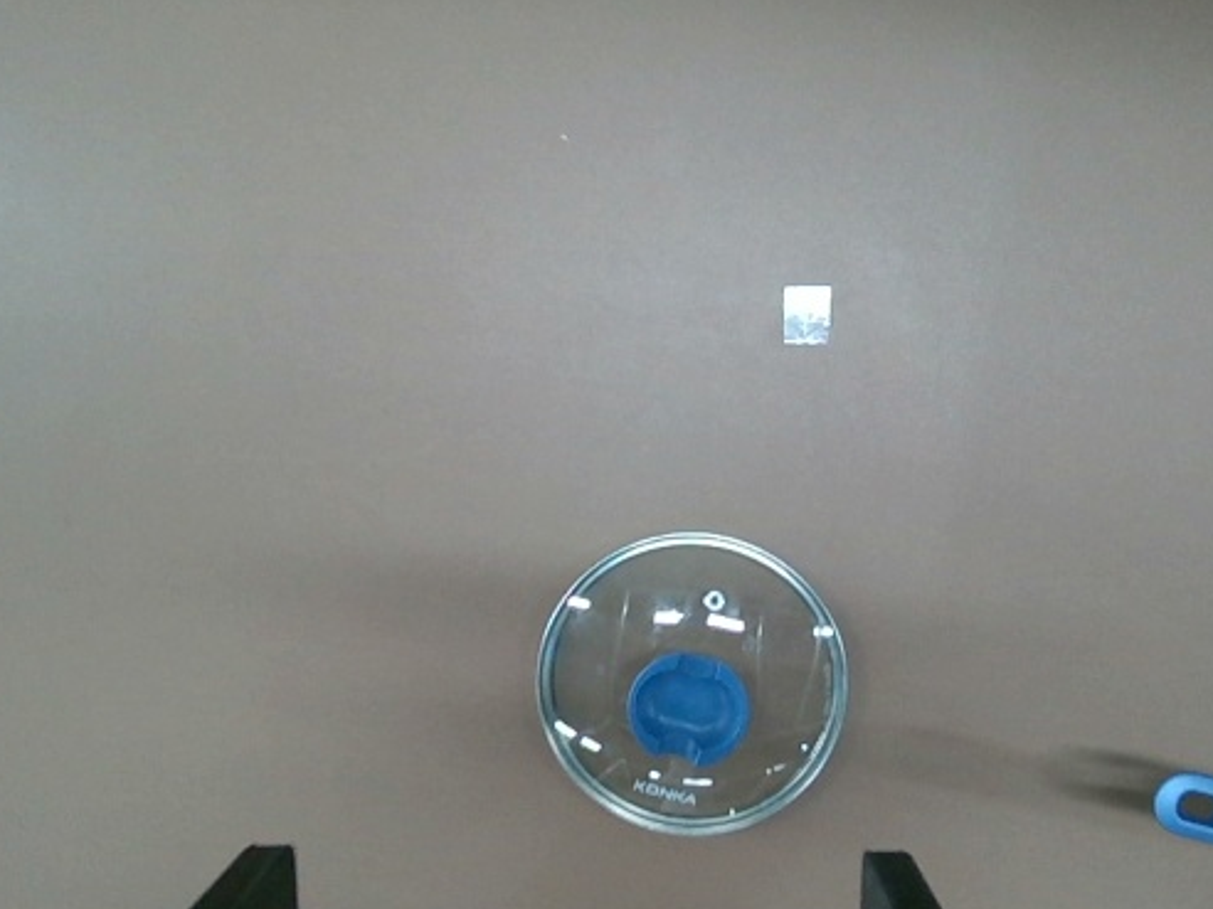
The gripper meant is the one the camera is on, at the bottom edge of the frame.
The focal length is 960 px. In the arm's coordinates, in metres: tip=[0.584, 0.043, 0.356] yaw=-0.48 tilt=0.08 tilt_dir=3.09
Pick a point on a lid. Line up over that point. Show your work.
Lid: pixel (696, 681)
Going straight down, the gripper lands at: (674, 541)
Offset right in the image ≈ 0.012 m
Offset up in the image ≈ -0.069 m
Image right, in the arm's axes = (cos(yaw), sin(yaw)) = (cos(-0.48), sin(-0.48)) = (0.887, -0.462)
Image up, in the arm's axes = (-sin(yaw), cos(yaw)) = (0.462, 0.887)
Move = offset right × image right + offset up × image up = 0.012 × (0.887, -0.462) + (-0.069) × (0.462, 0.887) = (-0.021, -0.067) m
Target = tip + move = (0.584, 0.043) + (-0.021, -0.067) = (0.563, -0.024) m
Distance to move = √((-0.021)² + (-0.067)²) = 0.070 m
Lined up before the move (within 0.02 m)? 0.070 ≥ 0.02, so no
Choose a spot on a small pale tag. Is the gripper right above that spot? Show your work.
Small pale tag: pixel (809, 321)
Going straight down, the gripper lands at: (674, 541)
Offset right in the image ≈ 0.073 m
Offset up in the image ≈ 0.118 m
Image right, in the arm's axes = (cos(yaw), sin(yaw)) = (cos(-0.48), sin(-0.48)) = (0.887, -0.462)
Image up, in the arm's axes = (-sin(yaw), cos(yaw)) = (0.462, 0.887)
Move = offset right × image right + offset up × image up = 0.073 × (0.887, -0.462) + 0.118 × (0.462, 0.887) = (0.119, 0.071) m
Target = tip + move = (0.584, 0.043) + (0.119, 0.071) = (0.703, 0.114) m
Distance to move = √(0.119² + 0.071²) = 0.139 m
Lined up (within 0.02 m)? 0.139 ≥ 0.02, so no
